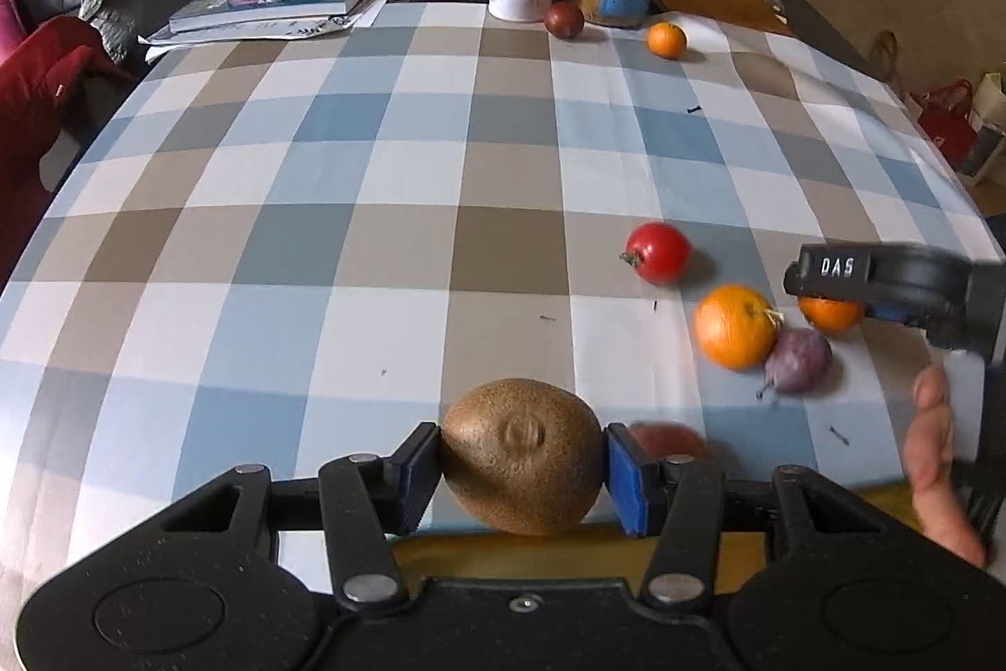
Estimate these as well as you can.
true width of the kiwi (centimetres):
4.3
true width of the red tomato near (x=659, y=250) (centimetres):
3.3
